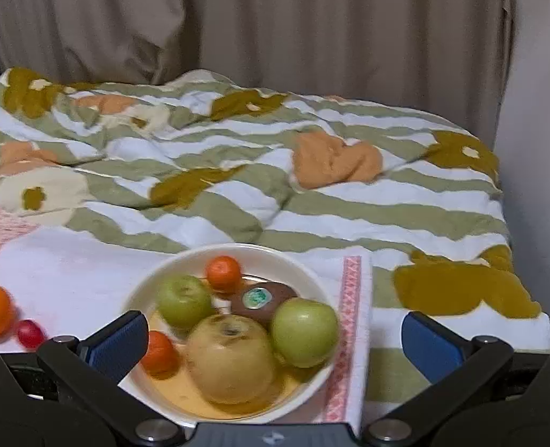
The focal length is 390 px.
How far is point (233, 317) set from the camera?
0.304m

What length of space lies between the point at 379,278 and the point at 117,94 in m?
1.075

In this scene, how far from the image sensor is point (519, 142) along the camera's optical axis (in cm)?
98.3

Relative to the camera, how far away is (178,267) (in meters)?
0.393

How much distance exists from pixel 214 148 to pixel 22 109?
26.66 inches

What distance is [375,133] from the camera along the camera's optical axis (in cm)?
102.6

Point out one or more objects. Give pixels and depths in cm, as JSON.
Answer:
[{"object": "kiwi", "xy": [264, 300], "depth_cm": 33.3}, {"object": "pear", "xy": [231, 358], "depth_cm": 27.4}, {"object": "plate", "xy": [309, 276], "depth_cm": 37.4}, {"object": "towel", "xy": [68, 266], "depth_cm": 42.8}]

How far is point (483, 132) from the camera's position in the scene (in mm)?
1213

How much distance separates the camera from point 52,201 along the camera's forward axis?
0.823 metres

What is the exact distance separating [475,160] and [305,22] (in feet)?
2.430

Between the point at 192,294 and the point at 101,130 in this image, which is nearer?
the point at 192,294

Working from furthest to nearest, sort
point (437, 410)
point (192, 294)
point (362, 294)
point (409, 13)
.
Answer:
point (409, 13) → point (362, 294) → point (192, 294) → point (437, 410)

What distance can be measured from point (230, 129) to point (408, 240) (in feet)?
1.961

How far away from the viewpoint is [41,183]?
0.842 metres

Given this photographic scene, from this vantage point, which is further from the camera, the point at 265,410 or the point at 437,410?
the point at 265,410

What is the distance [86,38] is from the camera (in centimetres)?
129.4

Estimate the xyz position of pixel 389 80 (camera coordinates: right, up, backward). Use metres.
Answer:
(0.411, 0.511, -1.321)

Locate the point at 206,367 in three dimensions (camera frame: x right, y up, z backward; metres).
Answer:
(-0.049, -0.105, -0.274)
